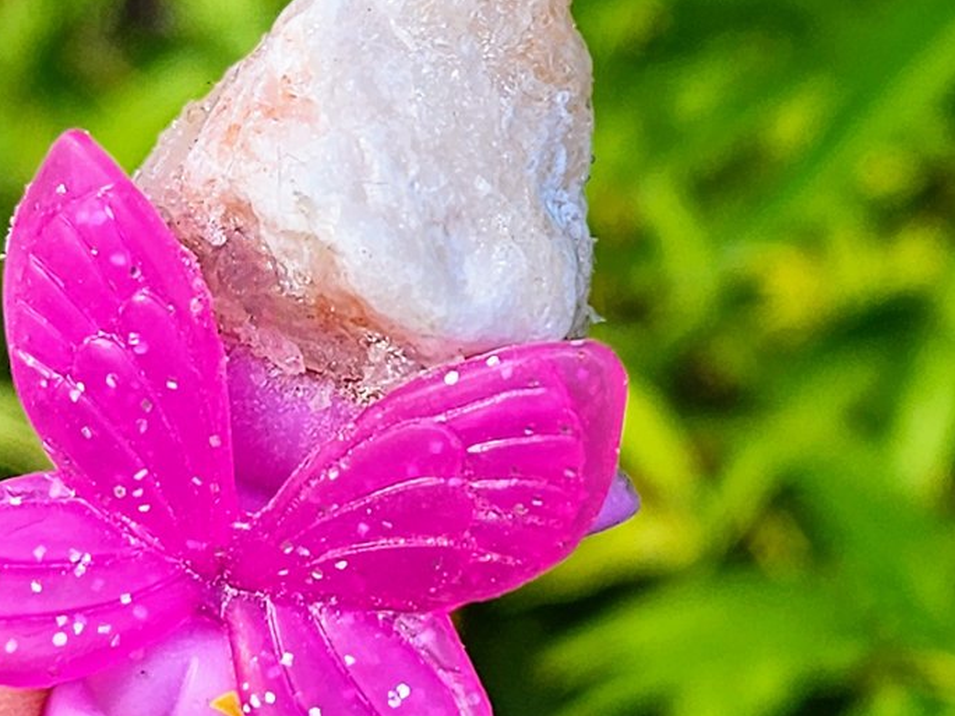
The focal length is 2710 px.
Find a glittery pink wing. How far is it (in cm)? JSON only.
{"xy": [120, 352], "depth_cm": 11.1}
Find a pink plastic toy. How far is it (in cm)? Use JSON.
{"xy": [240, 574], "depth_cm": 11.4}
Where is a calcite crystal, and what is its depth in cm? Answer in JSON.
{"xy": [398, 150], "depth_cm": 11.0}
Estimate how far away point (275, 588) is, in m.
0.113
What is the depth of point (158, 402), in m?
0.111
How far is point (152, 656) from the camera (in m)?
0.115
